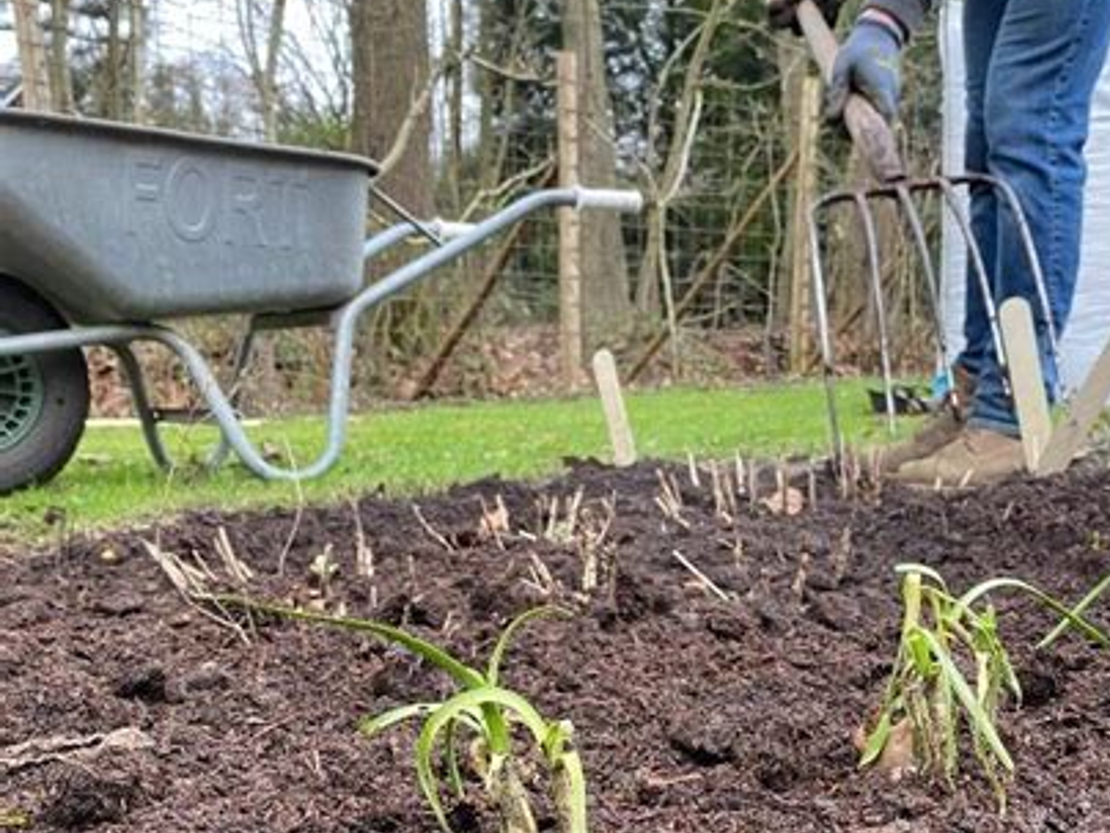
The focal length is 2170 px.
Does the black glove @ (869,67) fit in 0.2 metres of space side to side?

Yes.

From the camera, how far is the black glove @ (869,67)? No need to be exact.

3.3 metres.

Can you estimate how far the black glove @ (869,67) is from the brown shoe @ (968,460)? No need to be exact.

0.6 metres.

